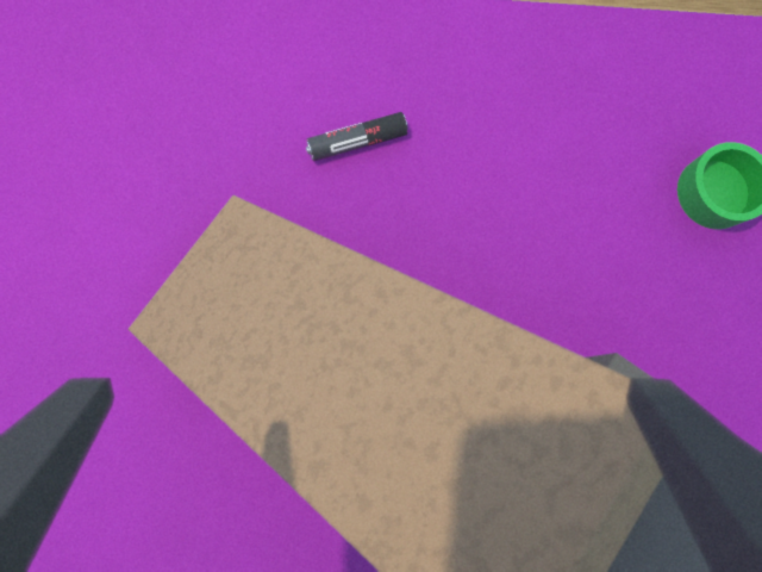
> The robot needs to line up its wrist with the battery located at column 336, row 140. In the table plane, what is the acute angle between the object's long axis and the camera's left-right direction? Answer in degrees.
18
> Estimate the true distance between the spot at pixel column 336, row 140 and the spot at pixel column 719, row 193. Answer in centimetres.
17
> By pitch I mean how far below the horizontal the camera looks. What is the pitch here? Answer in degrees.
80
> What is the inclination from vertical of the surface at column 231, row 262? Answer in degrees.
50
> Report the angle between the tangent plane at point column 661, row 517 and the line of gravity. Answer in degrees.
90
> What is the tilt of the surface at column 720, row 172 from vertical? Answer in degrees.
90
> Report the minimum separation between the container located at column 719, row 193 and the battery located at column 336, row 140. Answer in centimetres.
13
